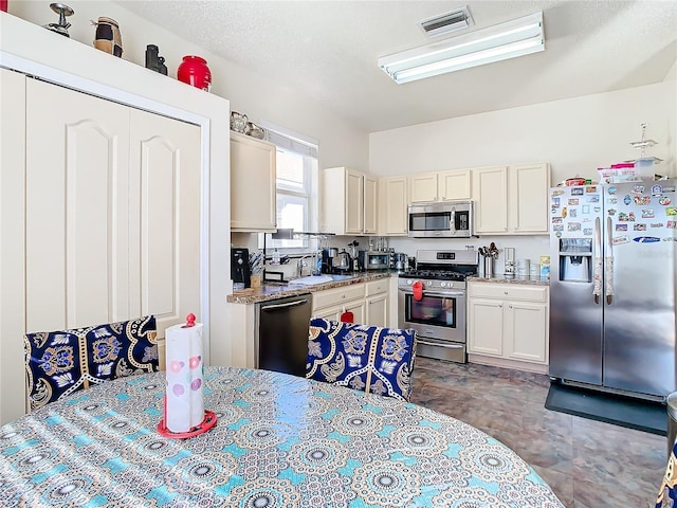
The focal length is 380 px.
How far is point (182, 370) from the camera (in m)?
1.009
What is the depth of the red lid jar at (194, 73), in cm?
250.2
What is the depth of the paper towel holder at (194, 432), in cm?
102.9
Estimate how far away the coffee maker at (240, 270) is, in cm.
296.9
